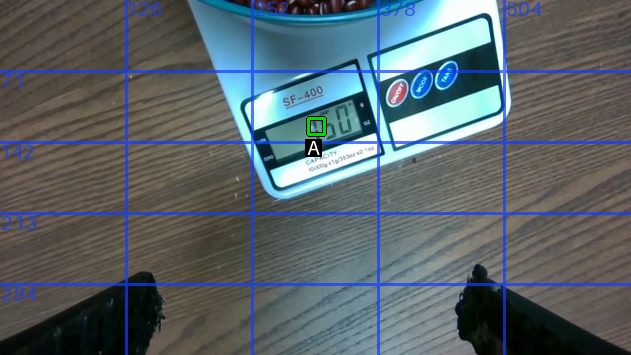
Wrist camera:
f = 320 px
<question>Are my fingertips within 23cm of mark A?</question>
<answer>yes</answer>
